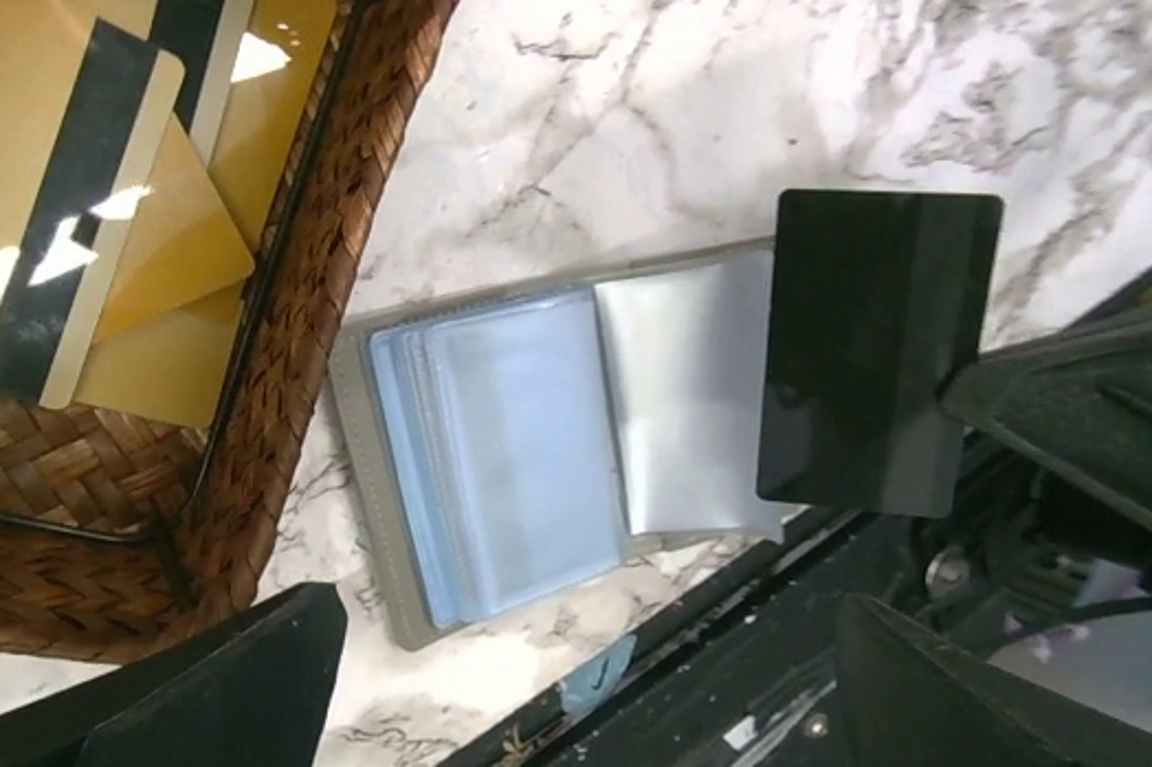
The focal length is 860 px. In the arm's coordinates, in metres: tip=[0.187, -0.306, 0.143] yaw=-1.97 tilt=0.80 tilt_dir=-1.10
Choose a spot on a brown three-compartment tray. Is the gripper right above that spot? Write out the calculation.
Brown three-compartment tray: pixel (78, 530)
Spot straight below the gripper: (351, 467)
Error right in the picture ≈ -0.071 m
Error up in the picture ≈ -0.005 m
Picture right, in the arm's axes = (cos(yaw), sin(yaw)) = (cos(-1.97), sin(-1.97)) = (-0.389, -0.921)
Picture up, in the arm's axes = (-sin(yaw), cos(yaw)) = (0.921, -0.389)
Move = error right × picture right + error up × picture up = -0.071 × (-0.389, -0.921) + (-0.005) × (0.921, -0.389) = (0.023, 0.067) m
Goal = tip + move = (0.187, -0.306) + (0.023, 0.067) = (0.210, -0.239) m
Length of the move = √(0.023² + 0.067²) = 0.071 m
Lined up (within 0.02 m)? 0.071 ≥ 0.02, so no
